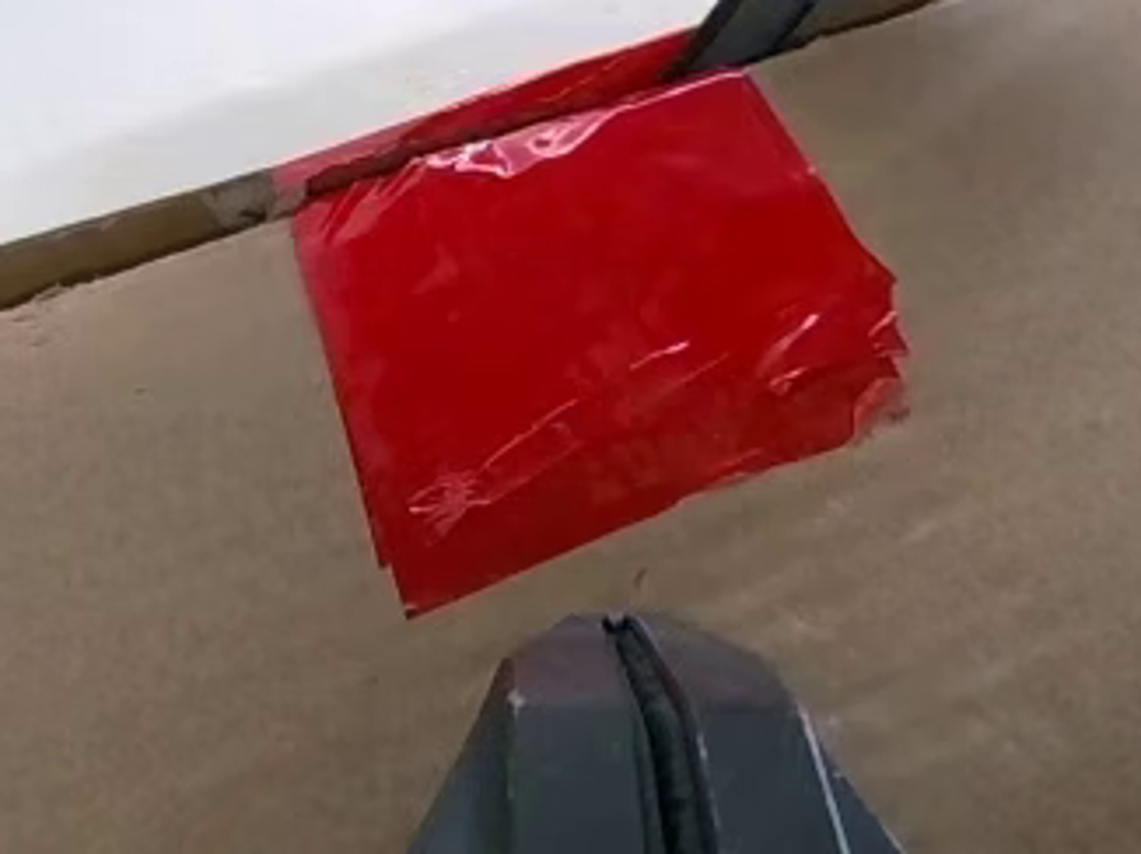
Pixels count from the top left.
Looking at the picture, what's the actual width of the red tape seen at (600, 313)? A rough figure will do.
Answer: approx. 5 cm
